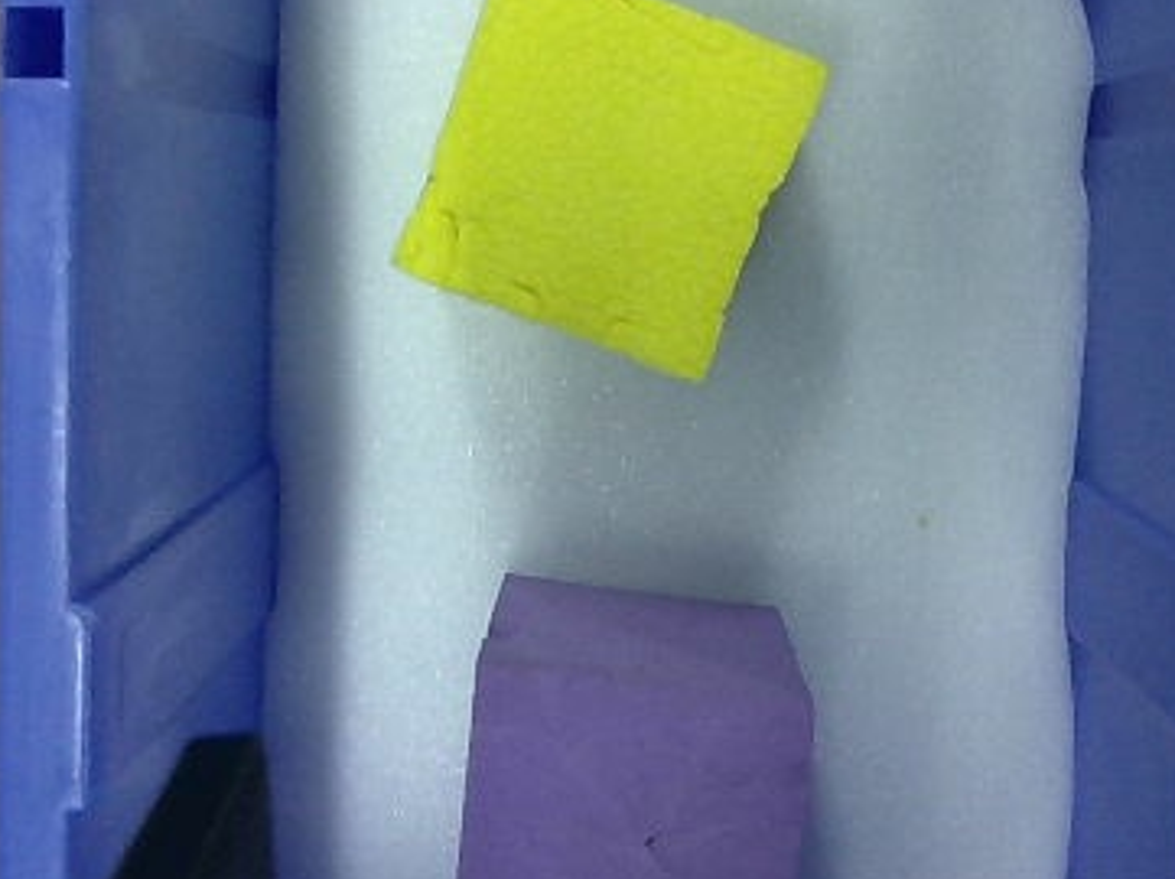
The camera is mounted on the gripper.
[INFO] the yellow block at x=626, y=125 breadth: 55 mm
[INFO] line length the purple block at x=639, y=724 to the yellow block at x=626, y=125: 103 mm
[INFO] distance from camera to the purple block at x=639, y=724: 259 mm
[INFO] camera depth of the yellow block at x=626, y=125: 257 mm
